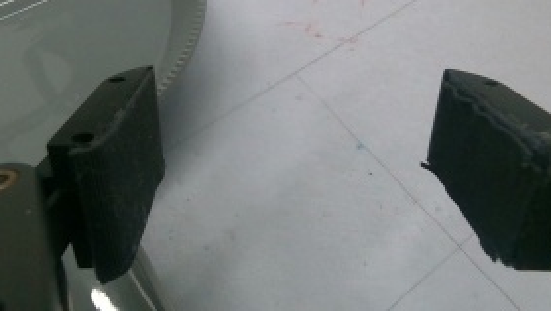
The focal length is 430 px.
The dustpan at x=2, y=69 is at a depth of 7.1 in.
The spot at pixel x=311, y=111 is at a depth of 6.9 in.
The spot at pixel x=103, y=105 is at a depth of 3.5 in.
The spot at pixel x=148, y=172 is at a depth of 4.1 in.
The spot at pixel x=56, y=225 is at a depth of 3.0 in.
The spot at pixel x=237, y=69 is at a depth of 7.2 in.
